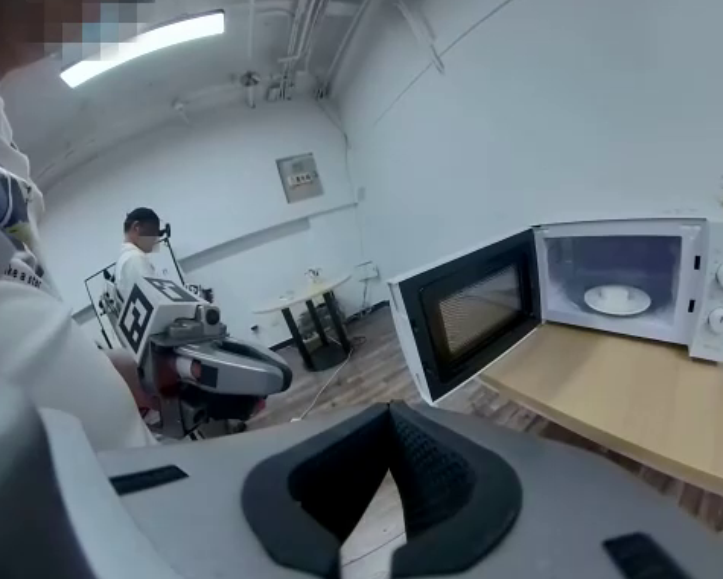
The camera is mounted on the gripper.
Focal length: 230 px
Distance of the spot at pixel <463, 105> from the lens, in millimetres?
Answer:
1088 mm
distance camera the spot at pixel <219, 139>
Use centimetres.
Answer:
213.6 cm
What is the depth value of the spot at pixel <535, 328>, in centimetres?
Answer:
44.8 cm
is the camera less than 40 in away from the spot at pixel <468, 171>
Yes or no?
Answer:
no
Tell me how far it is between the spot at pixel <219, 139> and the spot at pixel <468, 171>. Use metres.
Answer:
2.605 m
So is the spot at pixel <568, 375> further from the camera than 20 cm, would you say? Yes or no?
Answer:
yes
